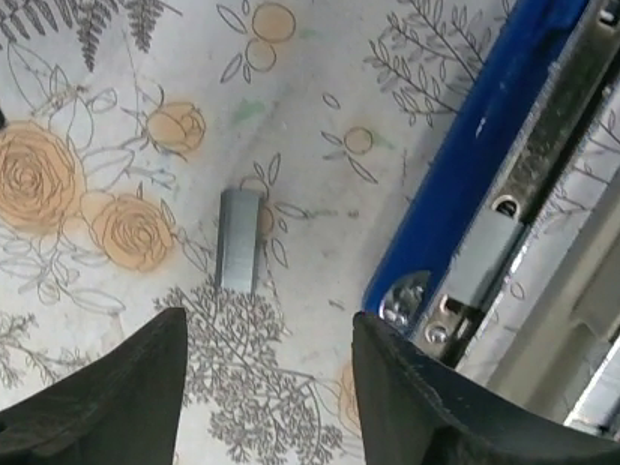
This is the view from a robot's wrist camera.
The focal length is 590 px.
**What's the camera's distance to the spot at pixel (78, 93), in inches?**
7.3

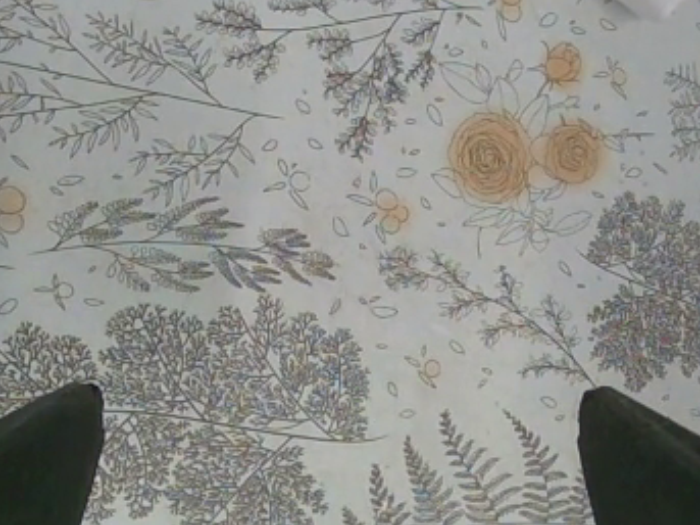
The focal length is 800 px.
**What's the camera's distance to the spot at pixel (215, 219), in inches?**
11.9

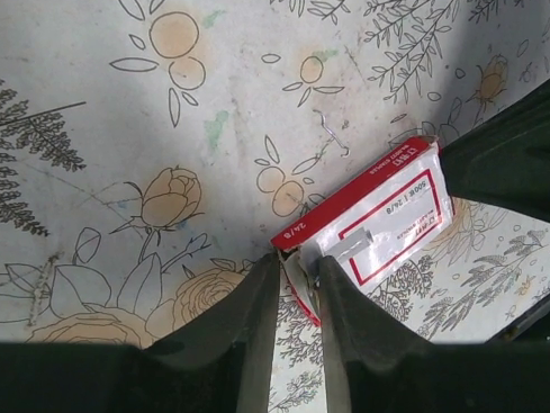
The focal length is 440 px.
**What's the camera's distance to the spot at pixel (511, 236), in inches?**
8.8

